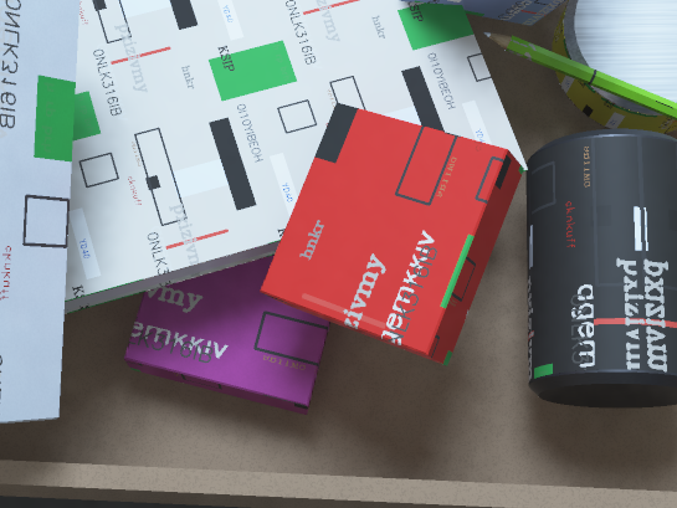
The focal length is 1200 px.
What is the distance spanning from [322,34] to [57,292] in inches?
6.79

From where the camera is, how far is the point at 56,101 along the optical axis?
1.464 ft

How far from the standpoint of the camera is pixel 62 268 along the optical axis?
451 mm

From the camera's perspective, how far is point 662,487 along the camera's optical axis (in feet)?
1.808

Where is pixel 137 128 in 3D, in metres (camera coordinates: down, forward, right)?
(-0.054, 0.513, -0.087)

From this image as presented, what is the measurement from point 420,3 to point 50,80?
0.183 meters

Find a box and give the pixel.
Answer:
[230,338]

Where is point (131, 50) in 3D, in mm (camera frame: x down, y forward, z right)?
(-90, 524, -91)

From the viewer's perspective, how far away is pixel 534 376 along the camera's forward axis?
20.37 inches

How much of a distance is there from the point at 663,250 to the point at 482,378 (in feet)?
0.347

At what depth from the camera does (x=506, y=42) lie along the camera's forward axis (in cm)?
55.5

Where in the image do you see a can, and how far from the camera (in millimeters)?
[615, 271], 501 millimeters

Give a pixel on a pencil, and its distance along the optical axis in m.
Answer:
(616, 86), 0.556 m

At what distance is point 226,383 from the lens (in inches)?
20.73

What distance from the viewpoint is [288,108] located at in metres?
0.523

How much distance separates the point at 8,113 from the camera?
0.429m
